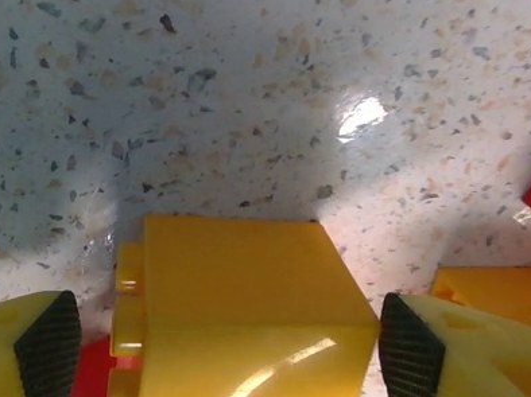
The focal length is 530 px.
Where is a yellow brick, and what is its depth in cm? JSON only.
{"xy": [236, 311], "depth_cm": 8.4}
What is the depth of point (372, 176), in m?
0.11
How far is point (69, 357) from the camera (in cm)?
8.9
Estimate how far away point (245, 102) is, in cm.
10.1
